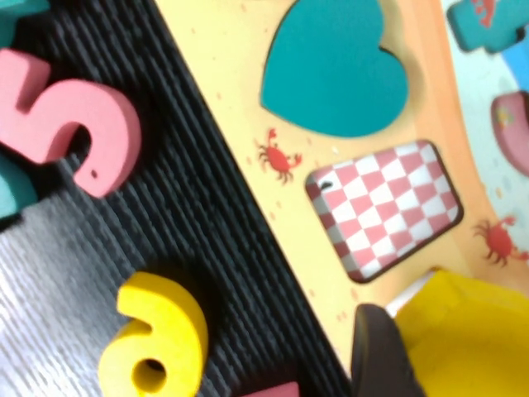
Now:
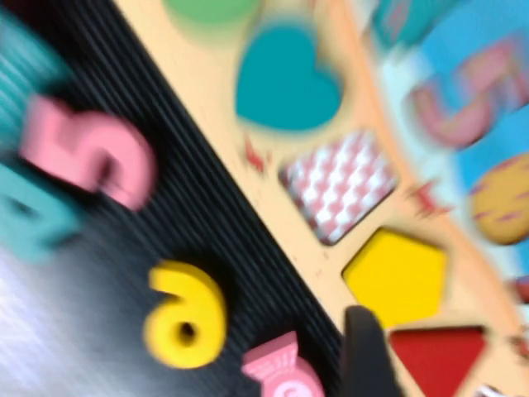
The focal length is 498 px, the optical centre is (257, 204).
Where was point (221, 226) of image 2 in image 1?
[220, 236]
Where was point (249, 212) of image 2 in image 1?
[259, 224]
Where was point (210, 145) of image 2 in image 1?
[221, 126]
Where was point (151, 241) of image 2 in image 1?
[123, 242]
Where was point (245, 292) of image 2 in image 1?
[237, 325]
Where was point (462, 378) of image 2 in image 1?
out of view
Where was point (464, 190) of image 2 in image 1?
out of view
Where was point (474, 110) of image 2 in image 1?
out of view
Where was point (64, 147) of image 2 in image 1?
[17, 99]
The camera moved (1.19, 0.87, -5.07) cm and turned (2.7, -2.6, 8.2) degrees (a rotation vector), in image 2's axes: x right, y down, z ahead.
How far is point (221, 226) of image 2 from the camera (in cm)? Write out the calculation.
Match in image 1: (220, 236)
Lens distortion: small
Corrected for the turn = (220, 236) rotated by (-2.7, 2.6, -8.2) degrees = (249, 263)
Disparity in y = 263 − 226 = 37 px
Pixels from centre = 263 − 204 = 59 px
Depth = (focal length × move down − pixels from centre × move ahead) / disparity = (498 × 0.87 − 59 × (-5.07)) / 37 = (433.26 − (-299.13)) / 37 = 732.39 / 37 = 19.8 cm
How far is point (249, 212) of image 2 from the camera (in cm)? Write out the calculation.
Match in image 1: (259, 224)
Lens distortion: small
Corrected for the turn = (259, 224) rotated by (-2.7, 2.6, -8.2) degrees = (286, 245)
Disparity in x = 286 − 249 = 37 px
Pixels from centre = 286 − 257 = 29 px
Depth = (focal length × move right − pixels from centre × move ahead) / disparity = (498 × 1.19 − 29 × (-5.07)) / 37 = (592.62 − (-147.03)) / 37 = 739.65 / 37 = 20.0 cm
